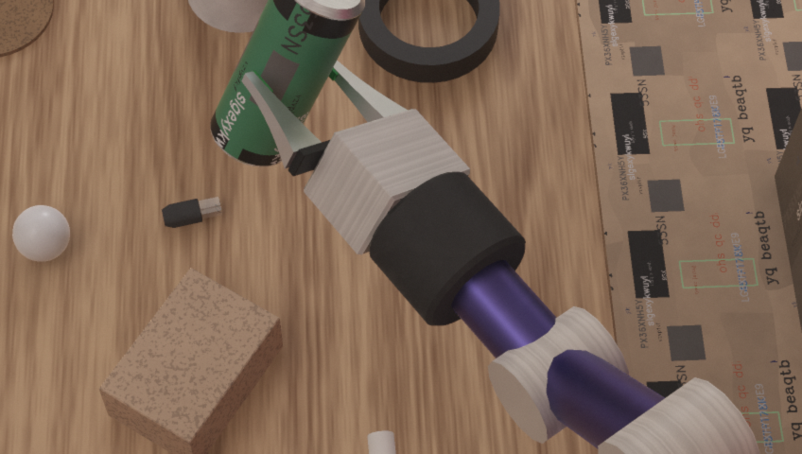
viewer distance to the box at x=192, y=366 (cm): 114.2
the ball at x=41, y=233 depth (cm): 119.9
the plug at x=190, y=212 range from camera (cm): 123.6
sensor-to-point at x=254, y=334 distance (cm): 115.3
measured depth of the point at x=224, y=407 (cm): 114.6
dist the plug at x=190, y=212 to the point at x=124, y=274 (cm): 6.5
depth reading for the point at x=175, y=422 (cm): 112.2
